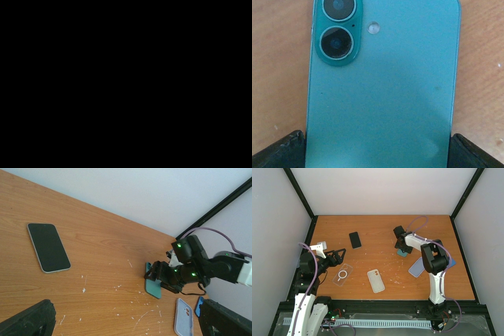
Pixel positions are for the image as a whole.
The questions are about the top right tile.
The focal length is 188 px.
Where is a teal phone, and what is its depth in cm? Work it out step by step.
Position in the image: (382, 82)
Endpoints: (308, 84), (453, 93)
Size in pixels = √((453 − 308)² + (93 − 84)²) = 145 px
Physical size ≈ 7.1 cm
Distance from the camera = focal length × physical size ÷ size in pixels = 188 × 7.1 ÷ 145 = 9.2 cm
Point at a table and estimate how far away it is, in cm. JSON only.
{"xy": [265, 34], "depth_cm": 9.8}
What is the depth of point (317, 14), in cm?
9.0
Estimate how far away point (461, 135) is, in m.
0.088
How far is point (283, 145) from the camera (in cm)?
7.4
